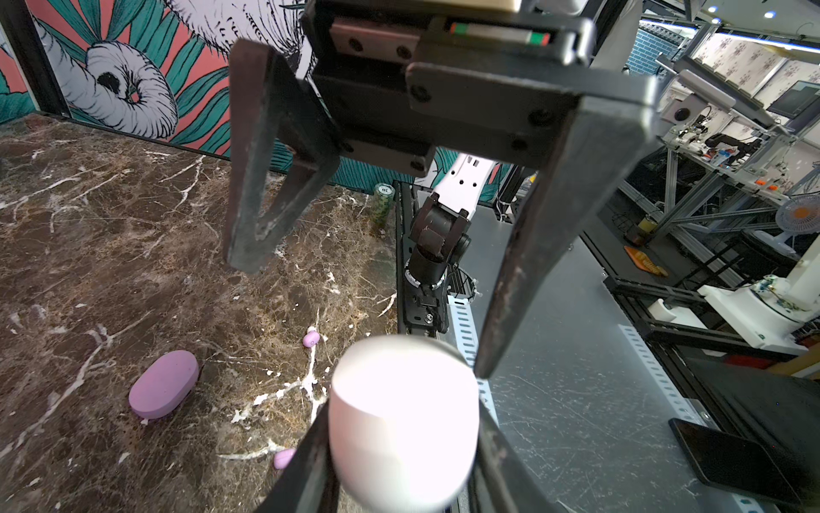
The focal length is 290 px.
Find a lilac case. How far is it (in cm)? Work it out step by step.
Position in the image: (163, 384)
Edge pixels: (148, 368), (181, 403)
Apparent span = sqrt((181 - 148)^2 + (403 - 368)^2) = 48 px
True span ≈ 4.6 cm
Depth = focal length * true span / apparent span = 290 * 4.6 / 48 = 27.8 cm
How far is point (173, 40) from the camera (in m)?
0.548
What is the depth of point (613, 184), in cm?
7.3
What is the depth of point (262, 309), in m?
0.392
